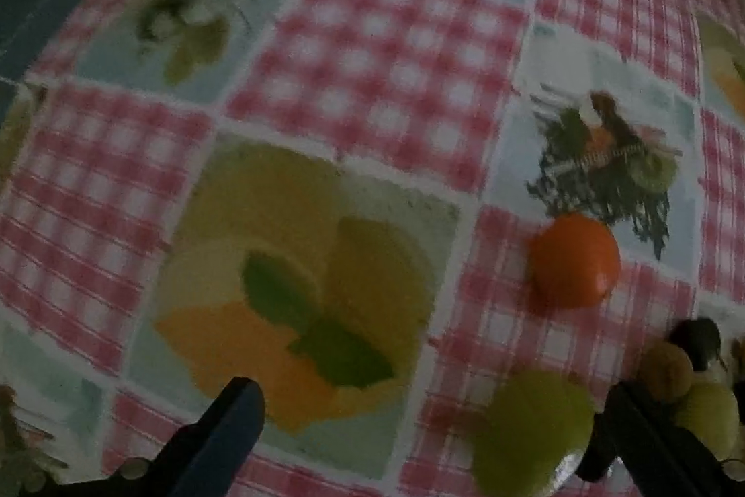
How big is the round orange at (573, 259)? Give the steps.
Physical span ≈ 3.6 cm
Edge pixels: (565, 214), (583, 306)
Span in the image = sqrt((583 - 565)^2 + (306 - 214)^2) = 94 px
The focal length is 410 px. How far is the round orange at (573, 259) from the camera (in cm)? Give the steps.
Distance = focal length * physical span / span in the image = 410 * 3.6 / 94 = 15.7 cm
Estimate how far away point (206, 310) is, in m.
0.148
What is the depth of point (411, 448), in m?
0.150
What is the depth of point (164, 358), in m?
0.140
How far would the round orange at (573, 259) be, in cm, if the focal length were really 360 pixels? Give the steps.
Distance = focal length * physical span / span in the image = 360 * 3.6 / 94 = 13.8 cm
